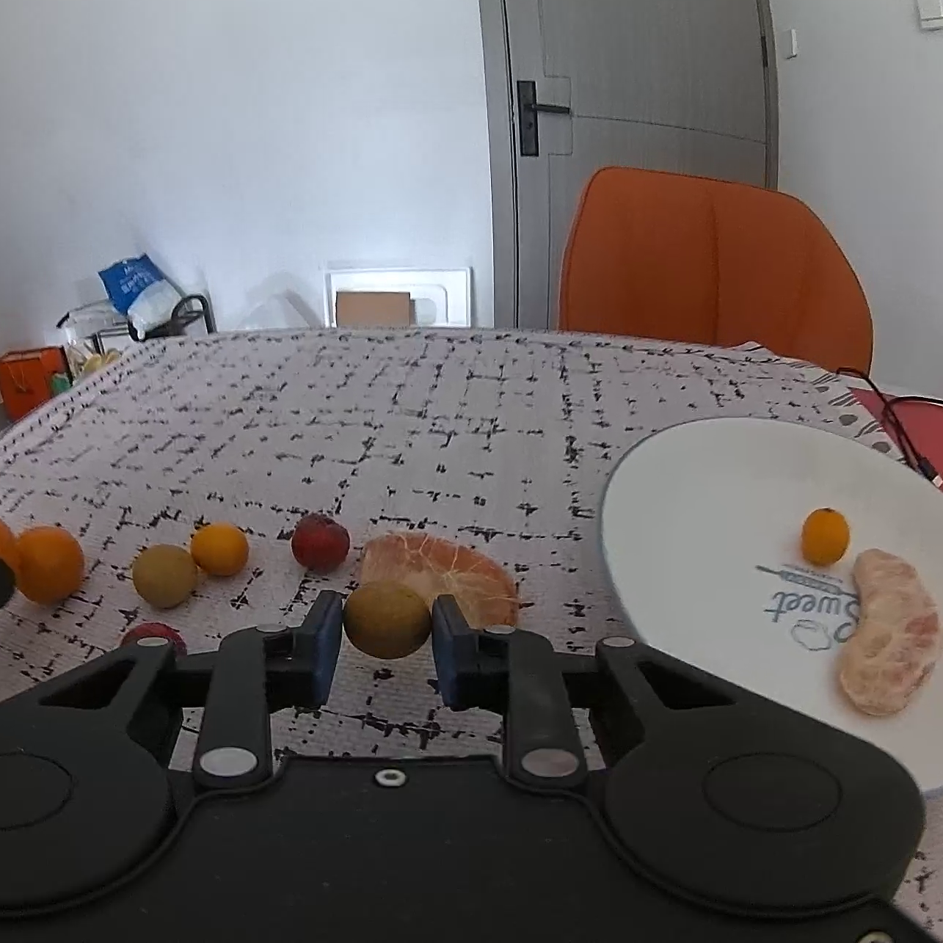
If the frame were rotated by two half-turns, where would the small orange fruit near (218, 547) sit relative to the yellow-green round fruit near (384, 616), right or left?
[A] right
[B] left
B
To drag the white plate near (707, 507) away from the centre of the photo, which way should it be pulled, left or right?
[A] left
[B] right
B
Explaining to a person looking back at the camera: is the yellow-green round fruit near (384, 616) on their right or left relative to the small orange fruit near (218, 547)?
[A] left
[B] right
A
